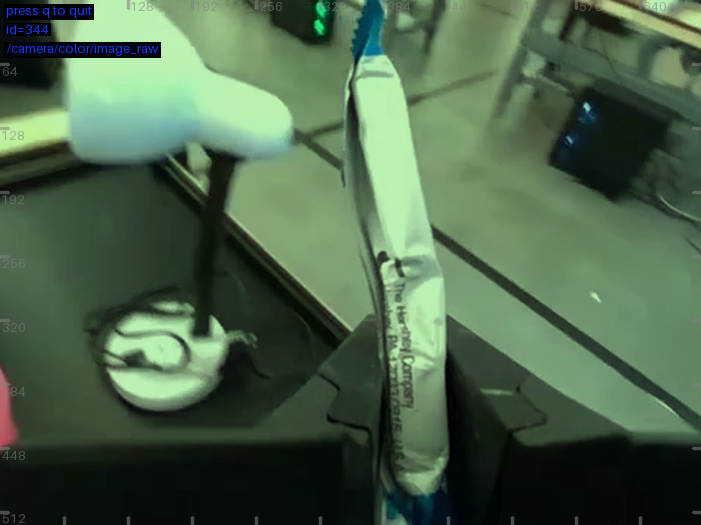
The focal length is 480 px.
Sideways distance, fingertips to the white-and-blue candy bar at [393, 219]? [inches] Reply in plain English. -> 0.2 inches to the left, roughly.
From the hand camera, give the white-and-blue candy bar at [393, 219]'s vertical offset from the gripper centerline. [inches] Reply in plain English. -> Move 1.3 inches up.
